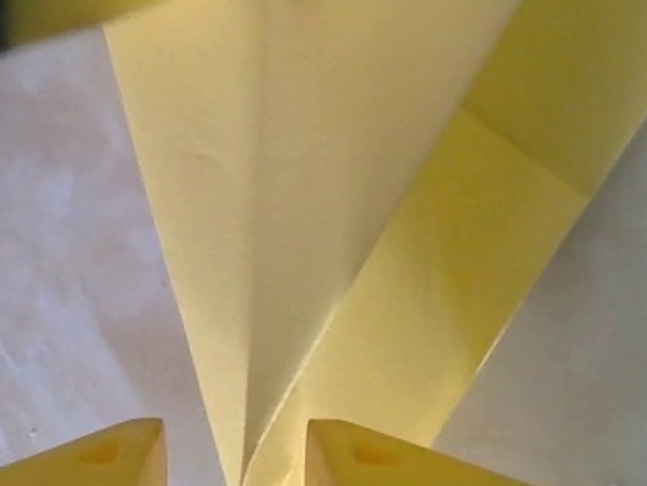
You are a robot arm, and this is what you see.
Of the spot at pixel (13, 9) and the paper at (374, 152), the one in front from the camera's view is the spot at pixel (13, 9).
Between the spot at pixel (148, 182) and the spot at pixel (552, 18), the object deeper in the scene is the spot at pixel (148, 182).
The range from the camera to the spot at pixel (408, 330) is 9.7 cm.
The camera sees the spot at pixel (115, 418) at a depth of 13.8 cm.
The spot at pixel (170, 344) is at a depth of 12.5 cm.
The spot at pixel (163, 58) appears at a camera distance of 11.1 cm.
